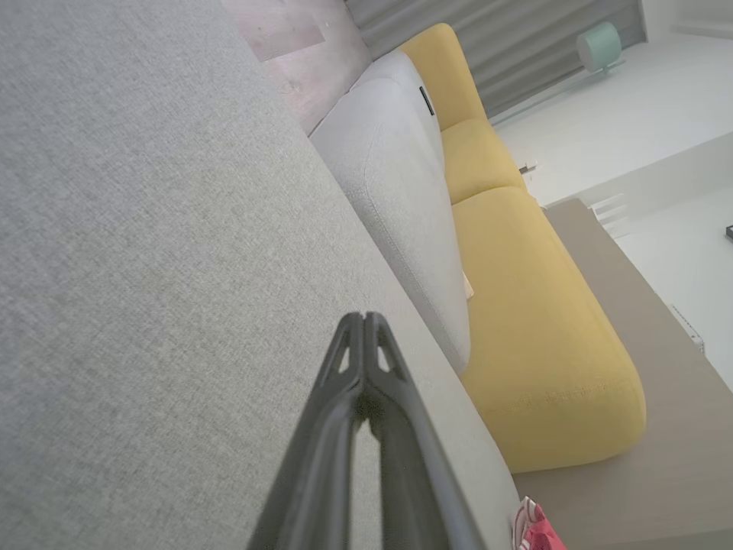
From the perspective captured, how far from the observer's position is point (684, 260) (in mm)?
1559

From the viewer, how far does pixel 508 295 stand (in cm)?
110.3

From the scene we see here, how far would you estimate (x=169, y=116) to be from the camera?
8.11 inches

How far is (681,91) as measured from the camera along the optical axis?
7.155 ft

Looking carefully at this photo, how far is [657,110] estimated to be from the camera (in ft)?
7.042

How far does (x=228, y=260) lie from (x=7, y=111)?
0.105m

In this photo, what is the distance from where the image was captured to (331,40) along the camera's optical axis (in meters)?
2.273

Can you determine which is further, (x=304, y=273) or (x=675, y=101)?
(x=675, y=101)

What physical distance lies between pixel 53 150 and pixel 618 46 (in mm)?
3791

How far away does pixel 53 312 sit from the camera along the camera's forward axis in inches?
4.79

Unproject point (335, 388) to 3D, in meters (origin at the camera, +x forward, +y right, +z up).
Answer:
(0.074, -0.006, -0.023)

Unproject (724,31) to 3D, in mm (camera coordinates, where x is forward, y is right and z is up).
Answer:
(2459, 2429, 1654)

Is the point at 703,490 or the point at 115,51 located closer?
the point at 115,51

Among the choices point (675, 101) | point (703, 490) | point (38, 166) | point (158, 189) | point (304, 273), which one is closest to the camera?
point (38, 166)

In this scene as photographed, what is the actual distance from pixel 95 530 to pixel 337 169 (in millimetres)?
643

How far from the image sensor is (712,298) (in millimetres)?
1366

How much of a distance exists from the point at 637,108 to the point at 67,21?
9.534 feet

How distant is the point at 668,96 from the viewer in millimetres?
2201

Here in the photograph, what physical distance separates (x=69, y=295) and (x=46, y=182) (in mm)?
45

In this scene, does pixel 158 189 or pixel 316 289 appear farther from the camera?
pixel 316 289

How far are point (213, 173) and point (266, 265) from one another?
6.1cm

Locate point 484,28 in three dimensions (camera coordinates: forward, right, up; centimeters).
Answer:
(323.9, 100.8, 210.9)

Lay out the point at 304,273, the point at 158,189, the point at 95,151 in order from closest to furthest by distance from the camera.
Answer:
the point at 95,151, the point at 158,189, the point at 304,273
